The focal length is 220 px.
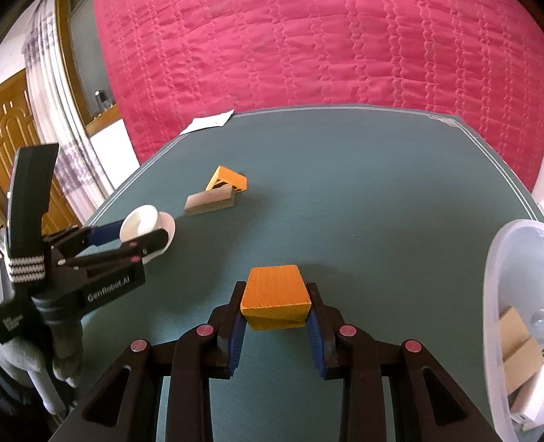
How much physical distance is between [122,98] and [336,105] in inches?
33.37

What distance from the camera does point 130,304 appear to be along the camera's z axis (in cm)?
17.3

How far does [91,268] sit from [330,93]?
2.032ft

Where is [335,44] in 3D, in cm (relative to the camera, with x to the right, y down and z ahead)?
(16.1, -45.8, 41.9)

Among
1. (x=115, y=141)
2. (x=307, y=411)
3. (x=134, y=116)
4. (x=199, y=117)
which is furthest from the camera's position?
(x=115, y=141)

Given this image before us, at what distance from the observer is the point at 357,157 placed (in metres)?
0.287

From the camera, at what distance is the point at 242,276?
0.586 feet

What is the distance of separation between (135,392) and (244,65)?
69.0 centimetres

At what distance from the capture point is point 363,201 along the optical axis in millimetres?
218

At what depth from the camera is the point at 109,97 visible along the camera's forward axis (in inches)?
42.30

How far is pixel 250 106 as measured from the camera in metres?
0.597

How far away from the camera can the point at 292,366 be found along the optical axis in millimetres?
117

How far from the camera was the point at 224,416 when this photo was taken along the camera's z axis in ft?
0.314

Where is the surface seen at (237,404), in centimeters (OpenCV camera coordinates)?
(-2.2, 11.4, 10.2)

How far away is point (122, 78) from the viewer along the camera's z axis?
60.6 cm

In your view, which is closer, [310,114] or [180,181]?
[180,181]

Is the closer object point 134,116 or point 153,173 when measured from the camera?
point 153,173

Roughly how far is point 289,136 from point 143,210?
0.922 ft

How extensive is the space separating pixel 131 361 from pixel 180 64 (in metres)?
0.787

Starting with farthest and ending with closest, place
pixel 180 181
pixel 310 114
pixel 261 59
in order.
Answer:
pixel 261 59 → pixel 310 114 → pixel 180 181

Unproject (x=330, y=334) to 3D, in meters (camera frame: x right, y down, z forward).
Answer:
(0.021, 0.041, 0.072)

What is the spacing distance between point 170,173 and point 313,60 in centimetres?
45.8
